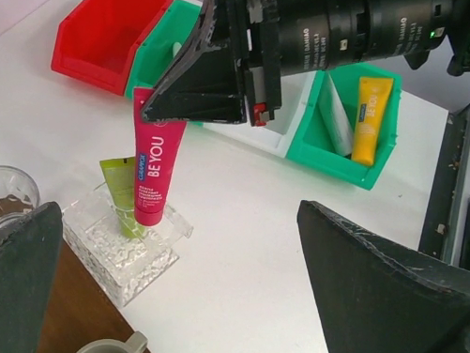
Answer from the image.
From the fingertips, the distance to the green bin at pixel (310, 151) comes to 425mm.
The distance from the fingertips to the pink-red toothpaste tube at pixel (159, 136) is 179mm.
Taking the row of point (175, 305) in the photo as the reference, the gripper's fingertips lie above it.
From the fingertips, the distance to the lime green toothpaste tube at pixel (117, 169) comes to 230mm.
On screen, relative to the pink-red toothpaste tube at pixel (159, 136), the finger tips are lower.
